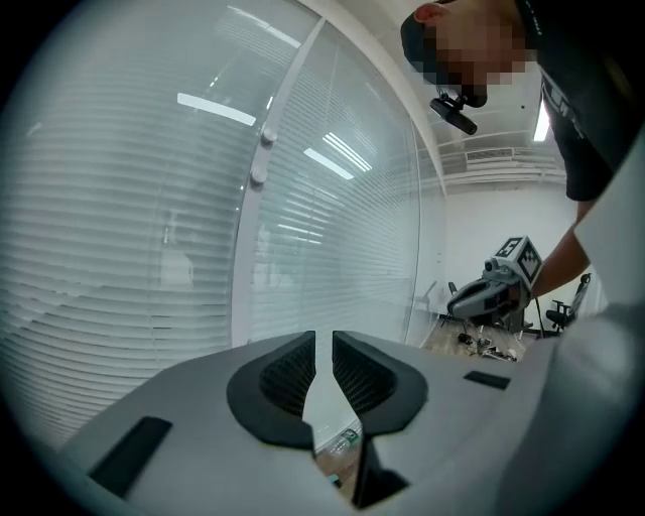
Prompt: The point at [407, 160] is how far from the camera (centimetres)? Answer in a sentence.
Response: In camera coordinates, the point at [407, 160] has a depth of 86.8 centimetres.

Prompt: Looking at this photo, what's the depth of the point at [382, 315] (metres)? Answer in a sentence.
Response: Along the camera's viewing axis, the point at [382, 315] is 0.704 metres out.

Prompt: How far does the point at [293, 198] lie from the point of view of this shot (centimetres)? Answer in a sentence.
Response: The distance from the camera to the point at [293, 198] is 34.3 centimetres.

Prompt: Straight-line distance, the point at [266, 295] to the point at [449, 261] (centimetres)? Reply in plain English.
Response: Straight-line distance, the point at [266, 295] to the point at [449, 261]: 355.9 centimetres.

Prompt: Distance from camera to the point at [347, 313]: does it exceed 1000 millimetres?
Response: No

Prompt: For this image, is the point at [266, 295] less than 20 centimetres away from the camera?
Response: No

